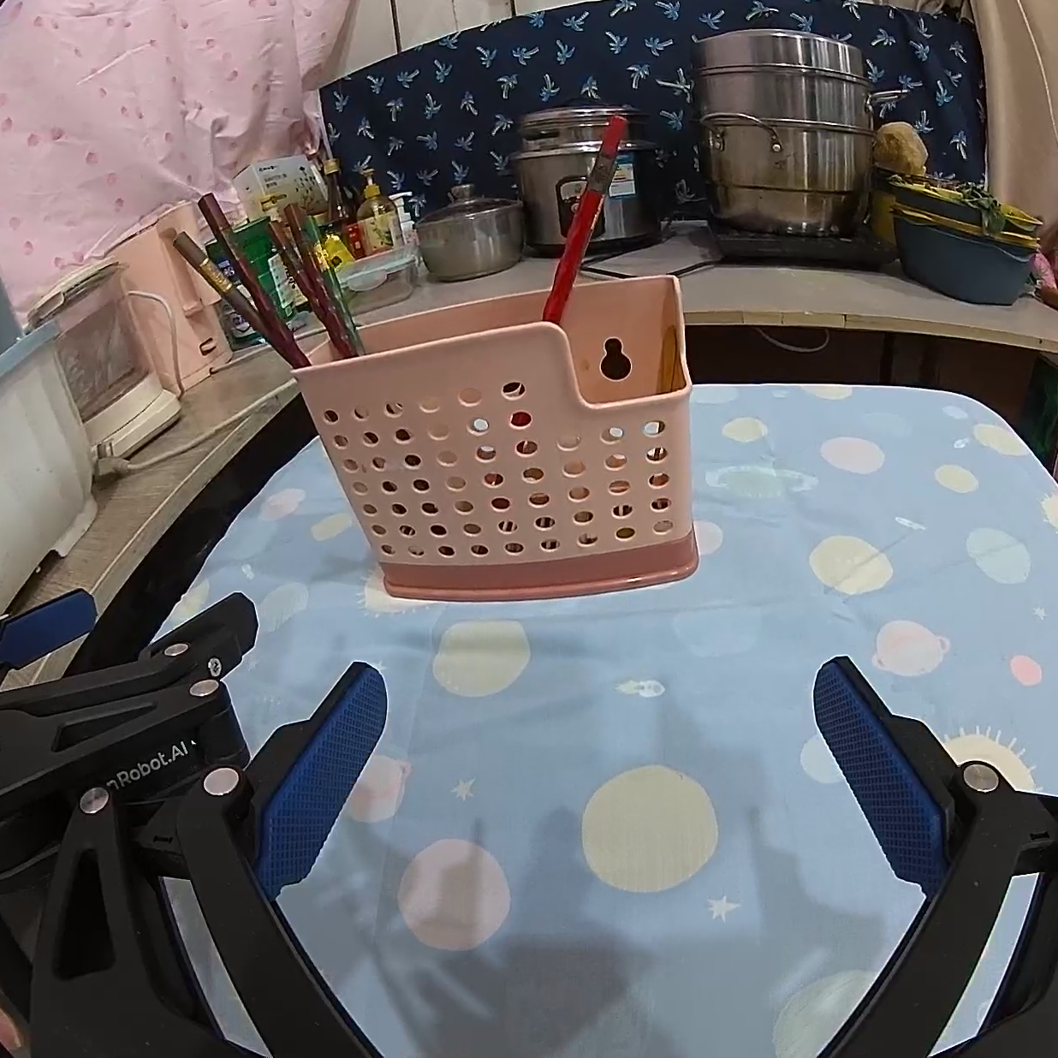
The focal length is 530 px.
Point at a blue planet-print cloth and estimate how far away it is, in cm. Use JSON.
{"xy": [599, 835], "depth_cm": 18.0}
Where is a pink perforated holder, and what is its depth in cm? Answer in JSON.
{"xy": [504, 453], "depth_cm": 23.3}
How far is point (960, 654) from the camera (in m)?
0.21
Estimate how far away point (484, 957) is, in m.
0.14
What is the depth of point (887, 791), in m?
0.07
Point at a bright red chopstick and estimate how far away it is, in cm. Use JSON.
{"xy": [599, 179], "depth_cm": 20.1}
